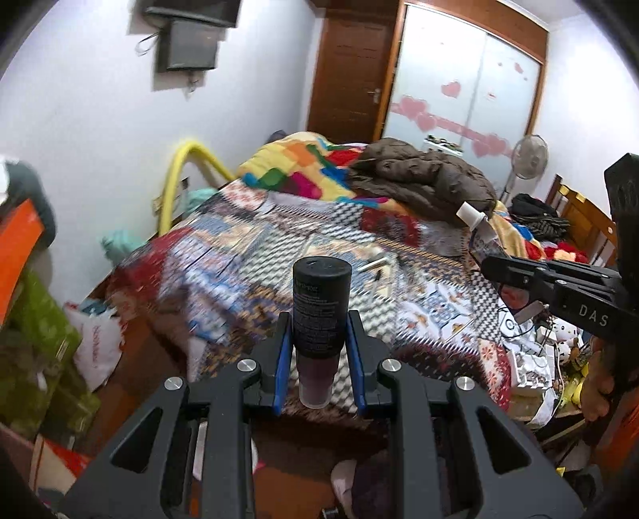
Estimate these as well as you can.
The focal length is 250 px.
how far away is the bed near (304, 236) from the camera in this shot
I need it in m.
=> 0.654m.
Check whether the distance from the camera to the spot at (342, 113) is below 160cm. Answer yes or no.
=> No.
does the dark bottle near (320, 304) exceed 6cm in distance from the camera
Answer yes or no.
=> Yes.
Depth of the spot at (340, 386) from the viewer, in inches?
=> 16.5in.
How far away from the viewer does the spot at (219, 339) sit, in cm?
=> 42.5cm.
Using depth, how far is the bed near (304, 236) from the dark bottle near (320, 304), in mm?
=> 563mm.
